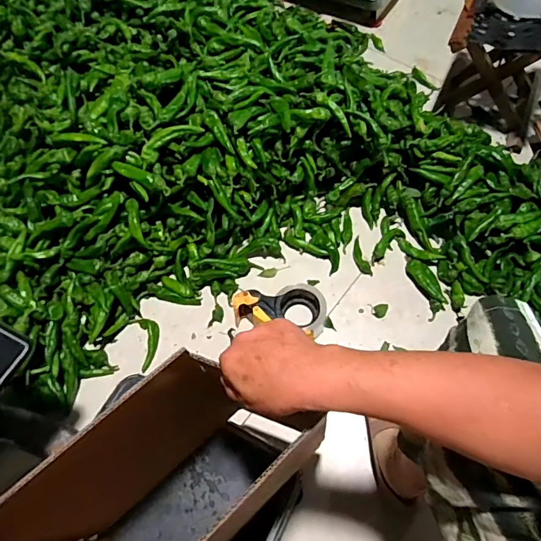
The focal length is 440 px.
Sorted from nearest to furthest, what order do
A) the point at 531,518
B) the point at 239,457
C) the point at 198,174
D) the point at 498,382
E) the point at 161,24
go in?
the point at 498,382 → the point at 531,518 → the point at 239,457 → the point at 198,174 → the point at 161,24

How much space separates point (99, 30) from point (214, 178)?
461mm

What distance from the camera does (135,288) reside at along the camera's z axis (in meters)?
0.873

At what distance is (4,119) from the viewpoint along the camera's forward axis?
91.4cm

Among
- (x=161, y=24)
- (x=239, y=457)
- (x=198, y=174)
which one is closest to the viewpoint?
(x=239, y=457)

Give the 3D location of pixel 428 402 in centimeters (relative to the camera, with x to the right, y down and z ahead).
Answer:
(11.8, 9.8, 31.8)

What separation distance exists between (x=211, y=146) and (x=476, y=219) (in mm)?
545

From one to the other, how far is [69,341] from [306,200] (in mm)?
541

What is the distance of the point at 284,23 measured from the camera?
37.18 inches

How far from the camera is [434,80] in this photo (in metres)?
1.101

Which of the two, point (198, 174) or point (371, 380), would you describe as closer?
point (371, 380)

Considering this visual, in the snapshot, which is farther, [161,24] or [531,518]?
[161,24]

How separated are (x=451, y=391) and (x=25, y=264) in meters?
0.794

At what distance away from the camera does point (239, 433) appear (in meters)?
0.702

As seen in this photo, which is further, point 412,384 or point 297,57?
point 297,57

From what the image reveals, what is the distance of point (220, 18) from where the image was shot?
0.936m

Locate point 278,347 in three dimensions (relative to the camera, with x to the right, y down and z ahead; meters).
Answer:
(0.007, 0.066, 0.375)

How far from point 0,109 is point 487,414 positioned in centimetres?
101.2

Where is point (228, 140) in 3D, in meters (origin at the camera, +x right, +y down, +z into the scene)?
(-0.077, -0.246, 0.824)

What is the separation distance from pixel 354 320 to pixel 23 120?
791 mm

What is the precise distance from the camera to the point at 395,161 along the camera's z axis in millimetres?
875

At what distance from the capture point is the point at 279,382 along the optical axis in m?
0.356

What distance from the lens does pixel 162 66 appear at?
0.952 metres
